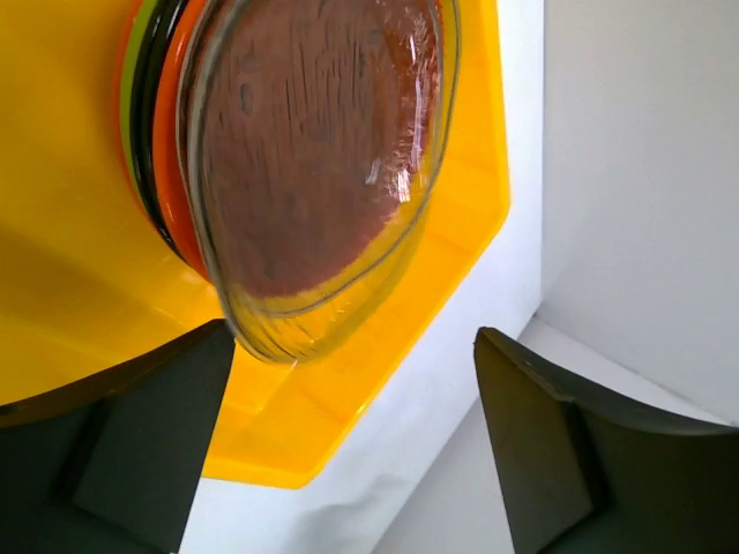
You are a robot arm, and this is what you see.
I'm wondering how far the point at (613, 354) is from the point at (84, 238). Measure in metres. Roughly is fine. 0.91 m
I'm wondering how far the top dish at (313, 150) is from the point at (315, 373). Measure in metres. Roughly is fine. 0.19 m
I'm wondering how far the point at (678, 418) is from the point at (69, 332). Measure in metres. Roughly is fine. 0.21 m
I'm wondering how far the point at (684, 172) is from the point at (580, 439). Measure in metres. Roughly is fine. 0.43 m
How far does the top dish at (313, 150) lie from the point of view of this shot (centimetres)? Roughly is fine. 17 cm
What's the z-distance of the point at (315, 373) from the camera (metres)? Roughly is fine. 0.32 m
